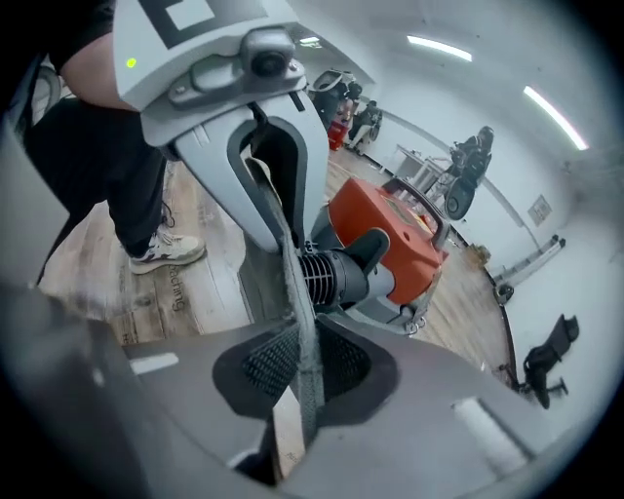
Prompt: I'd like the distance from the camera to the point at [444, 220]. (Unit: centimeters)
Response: 15.9 centimeters

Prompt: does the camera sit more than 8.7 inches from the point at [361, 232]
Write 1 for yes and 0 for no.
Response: 0

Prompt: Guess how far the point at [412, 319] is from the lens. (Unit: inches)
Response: 7.3 inches

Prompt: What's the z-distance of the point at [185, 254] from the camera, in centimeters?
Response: 40.7 centimeters

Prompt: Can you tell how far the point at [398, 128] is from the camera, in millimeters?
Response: 3079 millimeters

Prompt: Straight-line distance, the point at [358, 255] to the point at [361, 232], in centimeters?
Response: 4.0 centimeters

